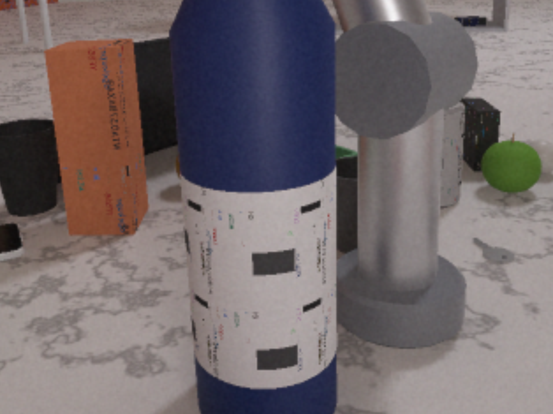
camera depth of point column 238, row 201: 30.3 centimeters.
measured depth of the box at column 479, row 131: 74.9 centimeters.
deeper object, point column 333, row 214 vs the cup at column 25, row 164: The cup at column 25, row 164.
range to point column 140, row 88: 74.1 centimeters.
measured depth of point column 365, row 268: 45.7 centimeters.
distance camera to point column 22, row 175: 64.8 centimeters.
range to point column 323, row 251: 33.2 centimeters.
